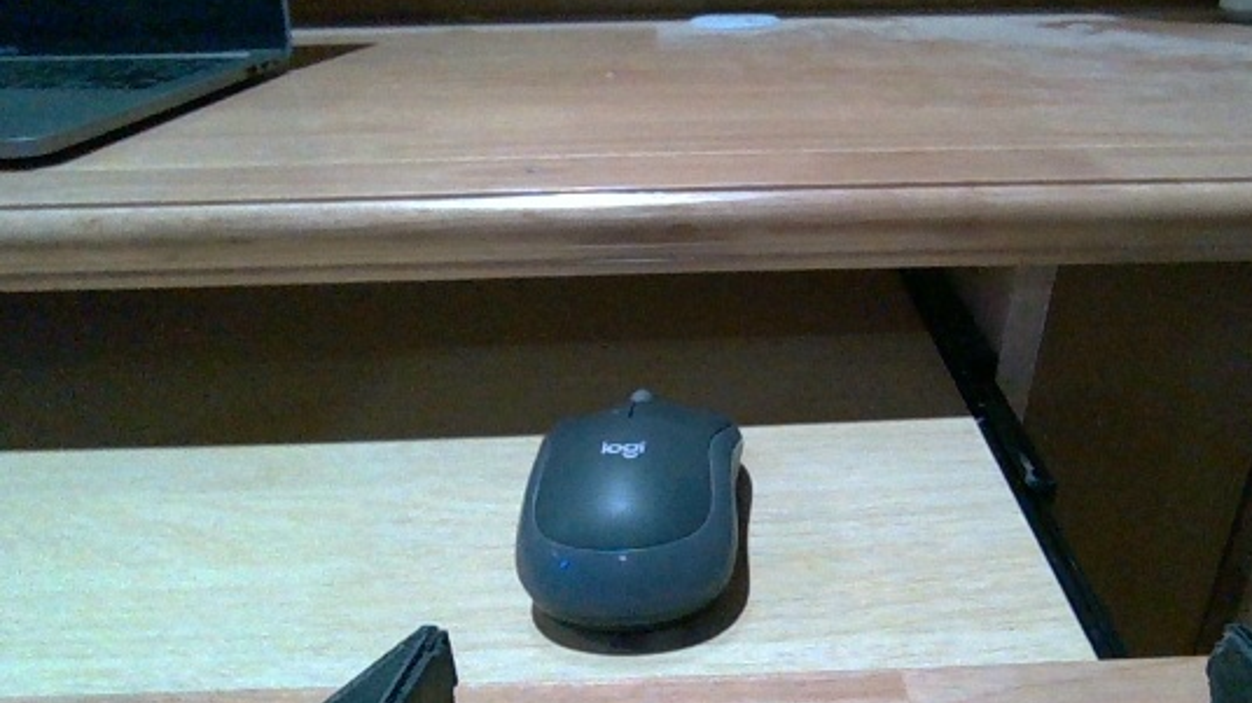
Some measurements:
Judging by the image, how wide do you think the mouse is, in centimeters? Roughly 5.5 cm.
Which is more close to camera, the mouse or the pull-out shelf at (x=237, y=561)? The mouse.
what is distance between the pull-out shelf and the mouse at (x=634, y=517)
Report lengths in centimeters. I'd say 12.4 cm.
